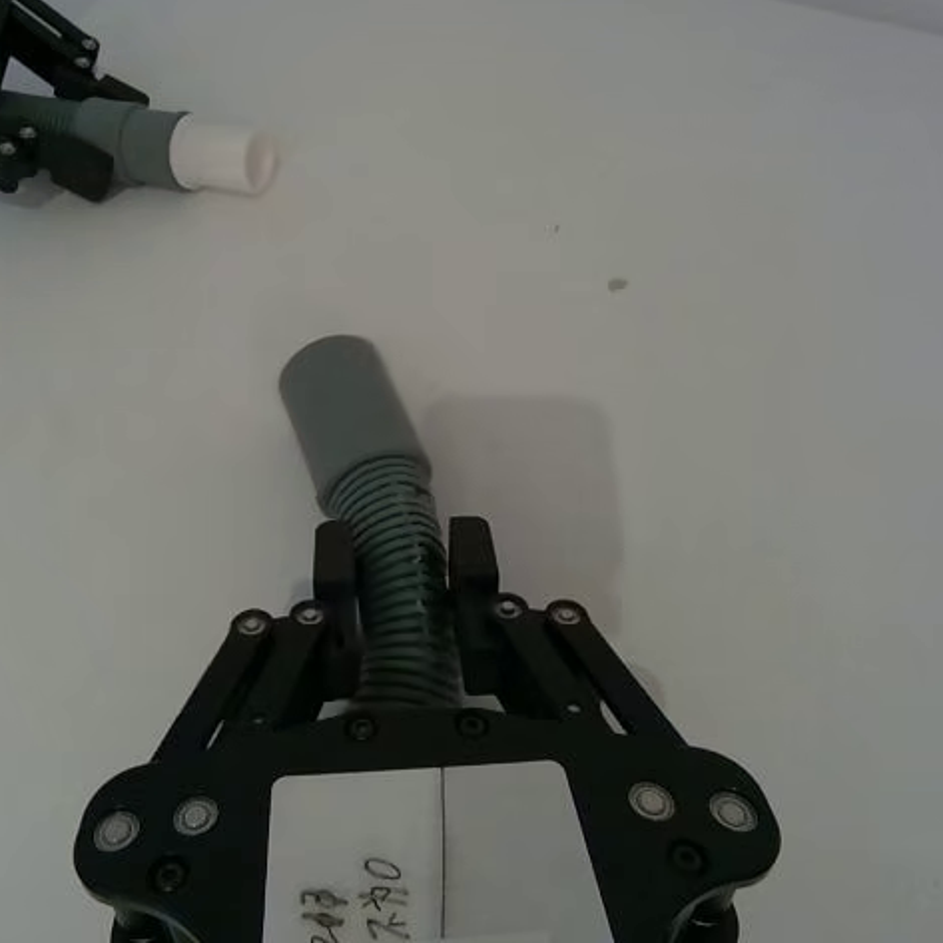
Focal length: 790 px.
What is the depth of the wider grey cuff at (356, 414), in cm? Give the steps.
True size ≈ 2.7 cm
Edges: (297, 439), (398, 397)
Size in the image = √((398 − 297)² + (439 − 397)²) = 109 px
Distance = focal length × true size ÷ size in the image = 790 × 2.7 ÷ 109 = 19.6 cm
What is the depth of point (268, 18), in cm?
31.0
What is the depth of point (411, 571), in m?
0.170
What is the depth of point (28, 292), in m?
0.263
